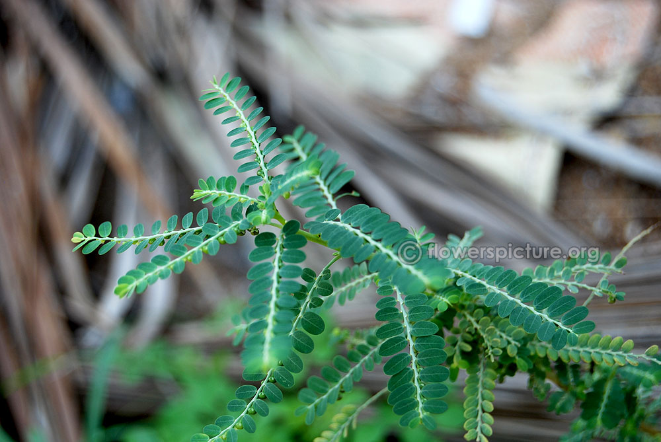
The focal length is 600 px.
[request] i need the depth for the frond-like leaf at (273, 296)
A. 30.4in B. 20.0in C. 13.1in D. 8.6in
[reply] D
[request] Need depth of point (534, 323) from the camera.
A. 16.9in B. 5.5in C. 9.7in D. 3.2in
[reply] C
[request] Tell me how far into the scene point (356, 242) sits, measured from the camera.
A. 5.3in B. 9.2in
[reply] B
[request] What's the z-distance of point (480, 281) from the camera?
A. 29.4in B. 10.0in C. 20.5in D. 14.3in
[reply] B
